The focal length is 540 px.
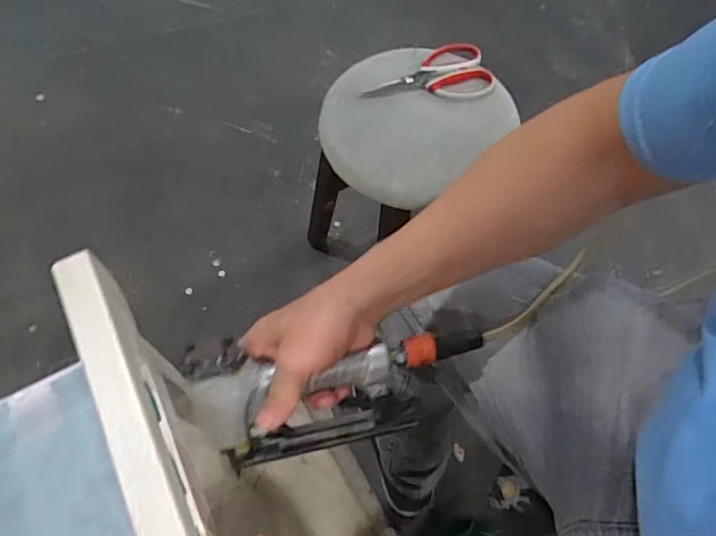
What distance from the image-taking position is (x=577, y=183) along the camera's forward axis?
40.0 centimetres

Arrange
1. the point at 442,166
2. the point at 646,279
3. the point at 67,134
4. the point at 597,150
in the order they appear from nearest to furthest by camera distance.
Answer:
the point at 597,150 < the point at 442,166 < the point at 646,279 < the point at 67,134

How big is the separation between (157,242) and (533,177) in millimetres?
890

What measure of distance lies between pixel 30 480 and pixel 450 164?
1.949 ft

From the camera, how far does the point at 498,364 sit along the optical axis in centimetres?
51.2

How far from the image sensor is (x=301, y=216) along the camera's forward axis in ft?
3.881

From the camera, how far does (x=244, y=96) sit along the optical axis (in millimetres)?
1294

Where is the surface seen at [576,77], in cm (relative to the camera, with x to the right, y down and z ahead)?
(66.8, -58.2, 165.6)

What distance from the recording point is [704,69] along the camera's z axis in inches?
12.21

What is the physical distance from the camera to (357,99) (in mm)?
767

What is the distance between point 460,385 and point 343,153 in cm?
33.8

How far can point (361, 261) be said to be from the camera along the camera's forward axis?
0.429 m

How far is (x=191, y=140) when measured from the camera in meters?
1.263

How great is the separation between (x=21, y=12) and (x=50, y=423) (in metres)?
1.425

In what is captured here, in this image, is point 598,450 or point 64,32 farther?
point 64,32

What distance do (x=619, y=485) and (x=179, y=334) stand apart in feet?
2.746

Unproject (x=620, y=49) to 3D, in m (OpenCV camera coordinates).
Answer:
(0.783, -0.651, 1.613)

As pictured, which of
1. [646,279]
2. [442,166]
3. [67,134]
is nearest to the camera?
[442,166]

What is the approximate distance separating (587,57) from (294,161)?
100.5 cm

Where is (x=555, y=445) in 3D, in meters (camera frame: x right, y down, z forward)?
(0.169, 0.152, 0.464)

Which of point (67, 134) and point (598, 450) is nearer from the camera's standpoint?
point (598, 450)

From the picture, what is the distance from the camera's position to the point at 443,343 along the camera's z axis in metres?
0.487

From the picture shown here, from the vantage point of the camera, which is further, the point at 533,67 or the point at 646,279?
the point at 533,67
